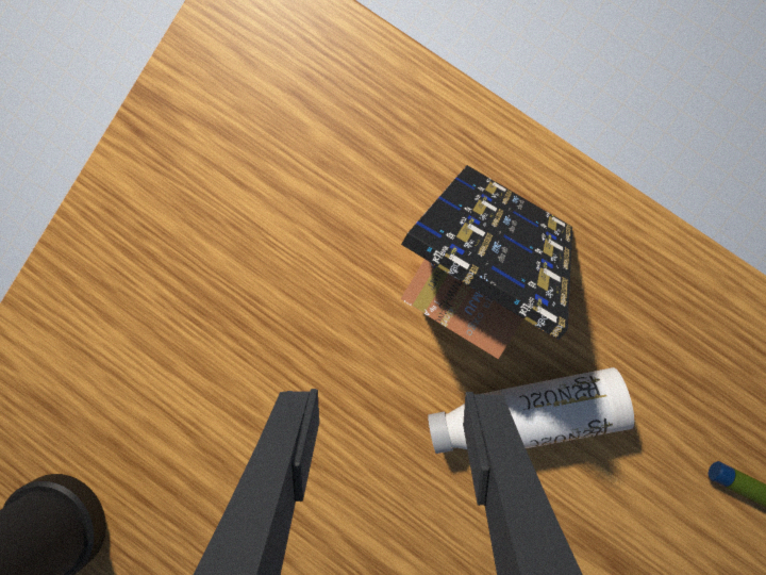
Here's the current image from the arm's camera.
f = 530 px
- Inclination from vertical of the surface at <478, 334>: 90°
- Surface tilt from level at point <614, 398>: 18°
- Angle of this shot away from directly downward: 7°
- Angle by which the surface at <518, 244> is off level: 65°
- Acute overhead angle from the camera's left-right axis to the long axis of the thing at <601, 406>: 13°
